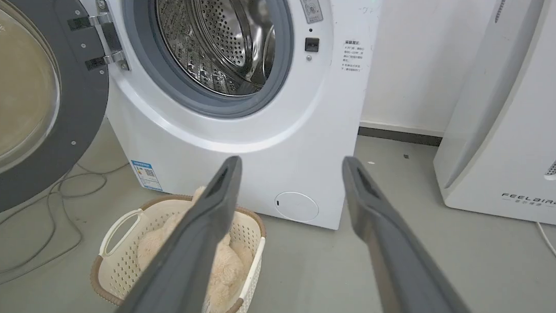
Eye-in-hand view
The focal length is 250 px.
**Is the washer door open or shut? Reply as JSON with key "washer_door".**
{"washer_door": "open"}

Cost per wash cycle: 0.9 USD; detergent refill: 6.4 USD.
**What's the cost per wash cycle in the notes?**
The cost per wash cycle is 0.9 USD.

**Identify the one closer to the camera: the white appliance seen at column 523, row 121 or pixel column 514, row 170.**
the white appliance seen at column 523, row 121

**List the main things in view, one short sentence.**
A front-loading washing machine, a basket with a fluffy beige item in it, a second white appliance, some cables on the floor, and two gripper fingers.

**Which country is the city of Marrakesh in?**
Marrakesh is in Morocco.

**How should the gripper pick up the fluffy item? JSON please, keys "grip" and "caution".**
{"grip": "pinch a fold of the soft material and lift straight up", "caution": "avoid snagging the basket rim or handle"}

